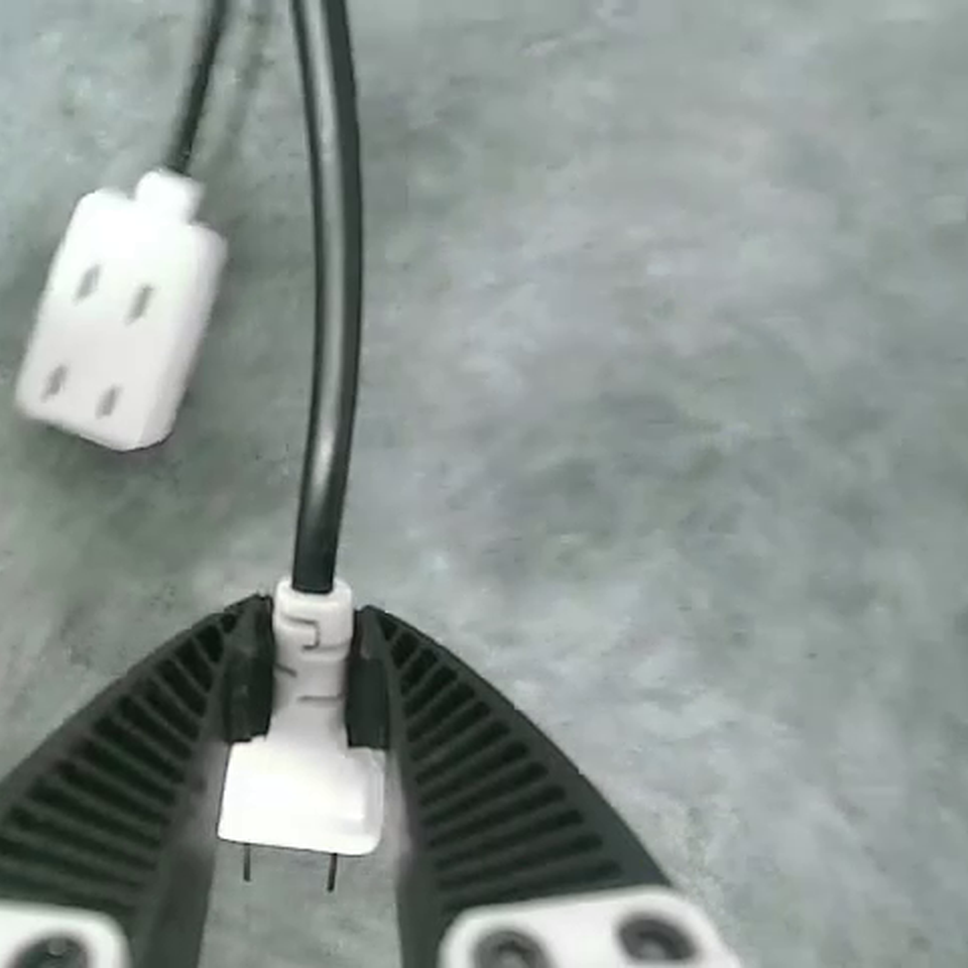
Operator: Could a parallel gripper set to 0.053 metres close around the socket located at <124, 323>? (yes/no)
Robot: yes
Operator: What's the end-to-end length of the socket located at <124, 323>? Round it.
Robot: approx. 6 centimetres
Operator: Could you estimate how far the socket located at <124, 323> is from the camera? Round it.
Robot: approx. 19 centimetres
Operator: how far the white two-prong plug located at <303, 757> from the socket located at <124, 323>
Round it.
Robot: approx. 10 centimetres
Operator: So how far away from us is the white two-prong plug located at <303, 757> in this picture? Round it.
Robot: approx. 13 centimetres
